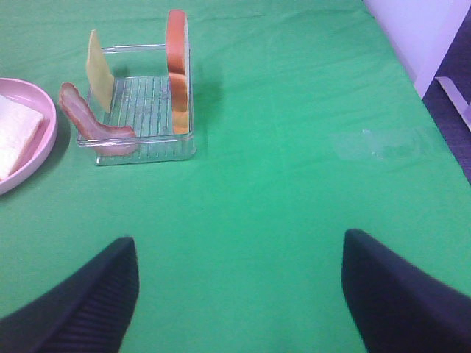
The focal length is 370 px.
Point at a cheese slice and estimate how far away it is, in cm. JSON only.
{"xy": [100, 77], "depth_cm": 50.5}
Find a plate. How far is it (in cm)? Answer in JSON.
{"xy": [20, 91], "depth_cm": 51.4}
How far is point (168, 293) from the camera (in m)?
0.36
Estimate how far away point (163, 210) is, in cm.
41.5
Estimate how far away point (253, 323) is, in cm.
33.9
